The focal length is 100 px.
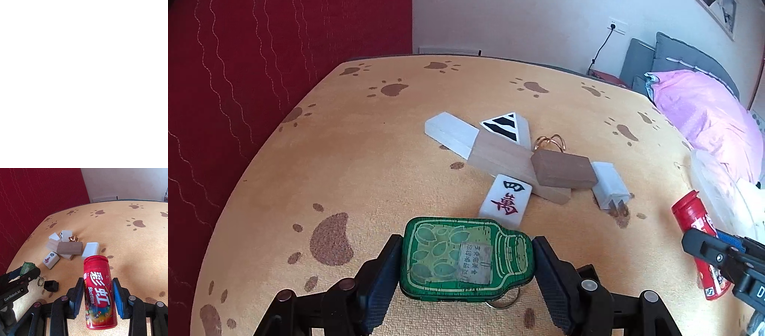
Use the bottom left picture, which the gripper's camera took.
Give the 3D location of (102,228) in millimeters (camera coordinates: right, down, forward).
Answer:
(53, -71, 273)

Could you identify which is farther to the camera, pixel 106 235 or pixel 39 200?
pixel 39 200

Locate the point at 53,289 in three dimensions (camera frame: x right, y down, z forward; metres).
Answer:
(-0.062, 0.071, 0.171)

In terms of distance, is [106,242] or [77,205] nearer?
[106,242]

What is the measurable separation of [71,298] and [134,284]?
0.383 feet

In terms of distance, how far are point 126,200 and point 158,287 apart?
41.6 centimetres

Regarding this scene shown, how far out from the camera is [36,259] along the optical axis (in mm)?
281

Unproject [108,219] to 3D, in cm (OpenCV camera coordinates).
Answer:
(7.9, -11.0, 29.8)

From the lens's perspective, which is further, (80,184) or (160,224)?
(80,184)

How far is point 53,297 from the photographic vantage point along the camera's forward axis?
17.4 centimetres

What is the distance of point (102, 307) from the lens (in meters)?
0.080

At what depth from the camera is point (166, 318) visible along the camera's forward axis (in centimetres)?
3.6

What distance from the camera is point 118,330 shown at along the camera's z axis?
9.9 centimetres

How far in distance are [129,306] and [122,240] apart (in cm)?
17.9

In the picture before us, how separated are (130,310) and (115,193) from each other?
5.114 ft

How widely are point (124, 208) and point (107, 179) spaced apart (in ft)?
3.892

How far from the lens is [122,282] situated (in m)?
0.150

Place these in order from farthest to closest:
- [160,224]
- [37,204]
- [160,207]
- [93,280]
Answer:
[37,204]
[160,207]
[160,224]
[93,280]

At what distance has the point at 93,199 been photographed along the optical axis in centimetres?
140.7

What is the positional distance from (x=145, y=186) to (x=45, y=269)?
156.2cm

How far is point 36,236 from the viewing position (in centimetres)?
40.5

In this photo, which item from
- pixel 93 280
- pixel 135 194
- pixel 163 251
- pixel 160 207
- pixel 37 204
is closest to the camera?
pixel 93 280

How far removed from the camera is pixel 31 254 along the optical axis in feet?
1.034
